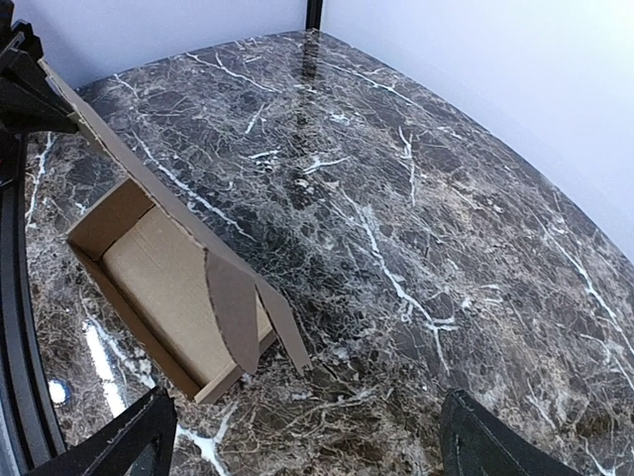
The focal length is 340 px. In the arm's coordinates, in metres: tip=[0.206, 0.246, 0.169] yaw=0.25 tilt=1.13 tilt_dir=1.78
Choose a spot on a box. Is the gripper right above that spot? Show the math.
Box: at (203, 312)
Where the gripper would land: (288, 448)
Error right in the image ≈ -0.074 m
Error up in the image ≈ 0.105 m
Image right, in the arm's axes = (cos(yaw), sin(yaw)) = (cos(0.25), sin(0.25)) = (0.969, 0.247)
Image up, in the arm's axes = (-sin(yaw), cos(yaw)) = (-0.247, 0.969)
Move = error right × image right + error up × image up = -0.074 × (0.969, 0.247) + 0.105 × (-0.247, 0.969) = (-0.098, 0.083) m
New position = tip + move = (0.206, 0.246) + (-0.098, 0.083) = (0.108, 0.329) m
Distance to move = √((-0.098)² + 0.083²) = 0.128 m
Lined up (within 0.02 m)? 0.128 ≥ 0.02, so no
